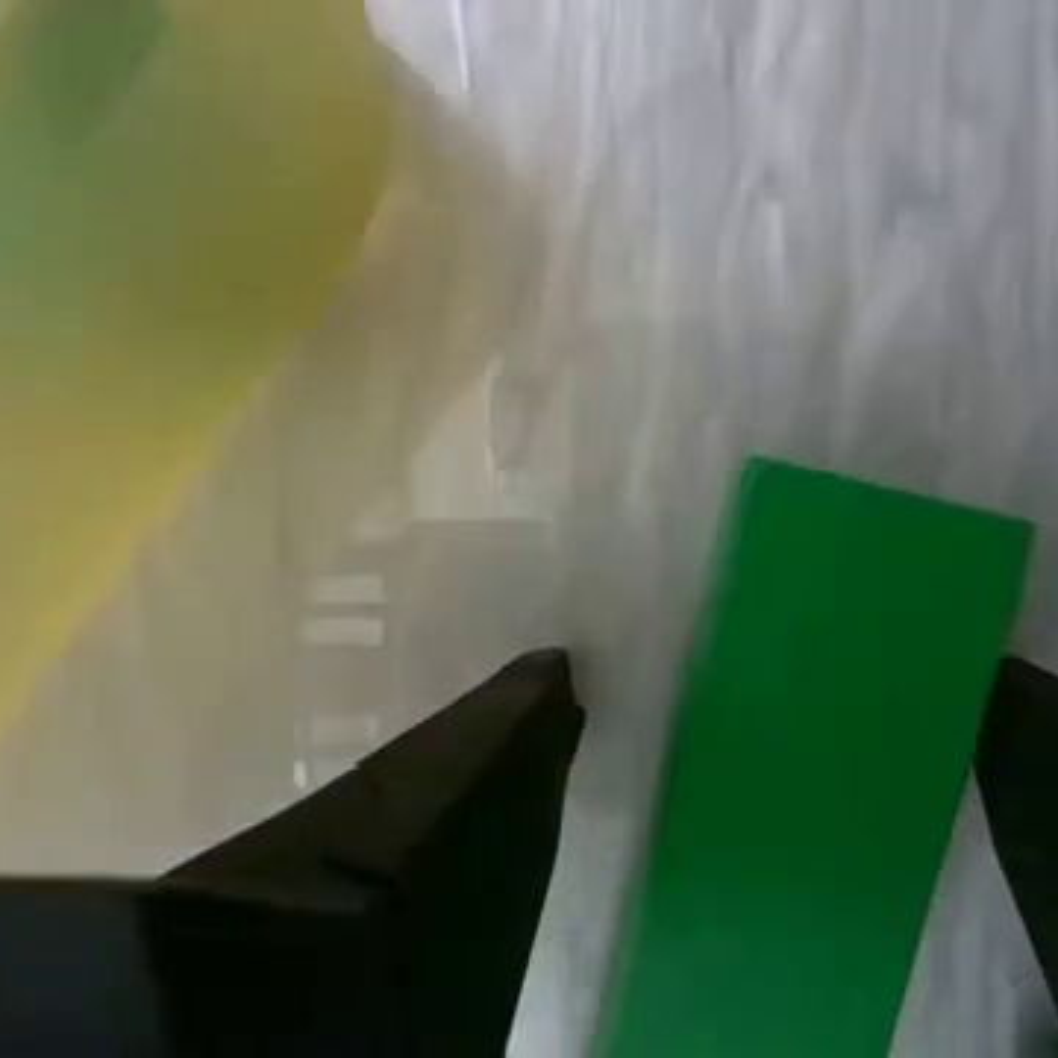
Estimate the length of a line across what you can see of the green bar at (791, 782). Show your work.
True span: about 3.0 cm
Edge pixels: (668, 750), (952, 826)
Apparent span = sqrt((952 - 668)^2 + (826 - 750)^2) = 294 px
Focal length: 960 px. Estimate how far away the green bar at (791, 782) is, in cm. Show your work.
Depth = focal length * true span / apparent span = 960 * 3.0 / 294 = 9.8 cm
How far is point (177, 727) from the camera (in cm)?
10.6
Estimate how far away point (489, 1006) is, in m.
0.08
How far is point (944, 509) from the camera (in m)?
0.09
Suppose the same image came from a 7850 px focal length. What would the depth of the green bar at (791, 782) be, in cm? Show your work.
Depth = focal length * true span / apparent span = 7850 * 3.0 / 294 = 80.1 cm
